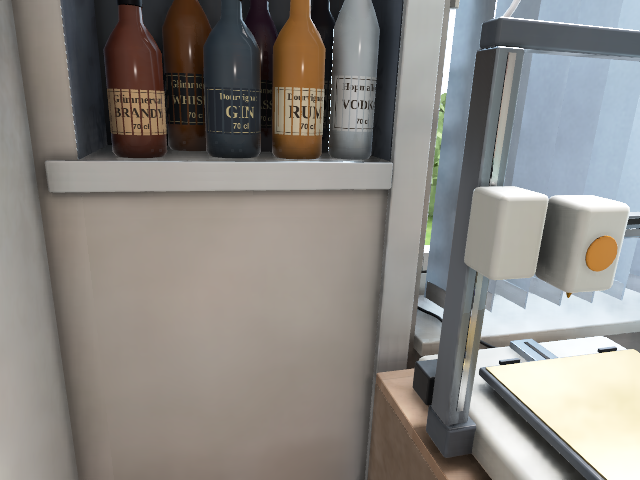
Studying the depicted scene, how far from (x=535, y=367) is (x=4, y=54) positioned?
72.6 centimetres

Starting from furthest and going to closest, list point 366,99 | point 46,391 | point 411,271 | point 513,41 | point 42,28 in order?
point 411,271 → point 366,99 → point 46,391 → point 42,28 → point 513,41

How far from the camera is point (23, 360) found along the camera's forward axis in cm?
51.1

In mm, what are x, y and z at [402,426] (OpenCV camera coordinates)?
(113, 256, 625)

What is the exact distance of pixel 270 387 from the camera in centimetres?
74.8

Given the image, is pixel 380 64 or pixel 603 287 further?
pixel 380 64

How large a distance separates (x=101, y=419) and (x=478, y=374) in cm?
55.7

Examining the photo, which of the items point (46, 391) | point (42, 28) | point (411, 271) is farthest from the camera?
point (411, 271)

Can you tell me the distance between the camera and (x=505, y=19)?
40.5 cm

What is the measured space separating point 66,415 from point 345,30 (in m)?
0.681

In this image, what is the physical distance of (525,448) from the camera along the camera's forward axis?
0.487 metres

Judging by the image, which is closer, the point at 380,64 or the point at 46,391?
the point at 46,391

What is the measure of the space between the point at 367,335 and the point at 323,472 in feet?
0.913

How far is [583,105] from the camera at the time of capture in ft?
2.626

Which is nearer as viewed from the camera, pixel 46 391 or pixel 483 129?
pixel 483 129

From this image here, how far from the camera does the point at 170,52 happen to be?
2.233ft

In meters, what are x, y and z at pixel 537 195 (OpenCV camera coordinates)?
(0.193, -0.039, 0.404)

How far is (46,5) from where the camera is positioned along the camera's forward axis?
52.6 centimetres

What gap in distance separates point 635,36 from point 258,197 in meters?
0.468

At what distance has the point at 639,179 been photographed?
0.866 m

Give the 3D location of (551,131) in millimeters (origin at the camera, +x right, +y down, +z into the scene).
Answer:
(393, -184, 774)

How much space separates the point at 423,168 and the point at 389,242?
0.124m

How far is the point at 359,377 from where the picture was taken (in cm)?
78.8
